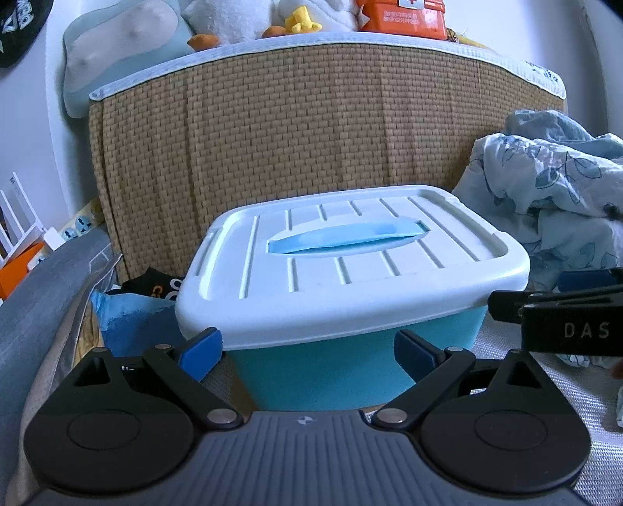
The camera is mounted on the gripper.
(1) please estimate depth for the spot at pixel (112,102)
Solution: roughly 36 cm
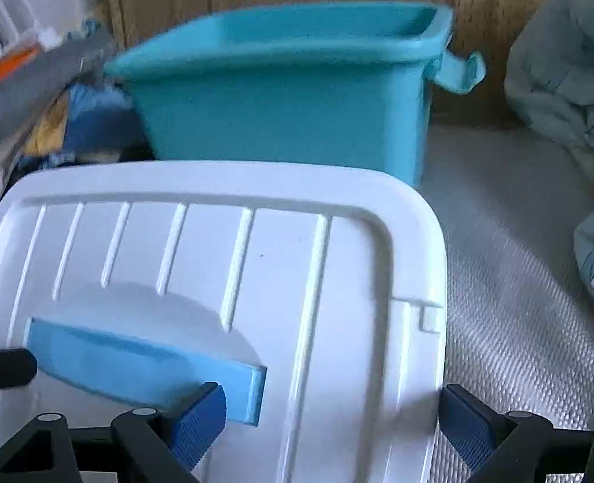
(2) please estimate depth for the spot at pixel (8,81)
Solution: roughly 41 cm
